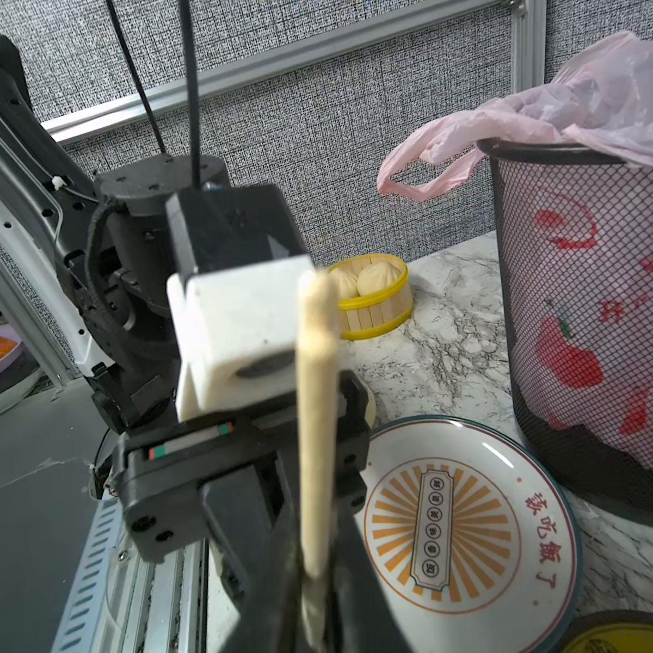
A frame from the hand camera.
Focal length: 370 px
In the wrist camera image, the vertical offset of the white plate at pixel [475, 559] from the gripper's pointing line is 7.7 inches down.
I need to move sideways to line up with the white plate at pixel [475, 559], and the move is 4.9 inches right.
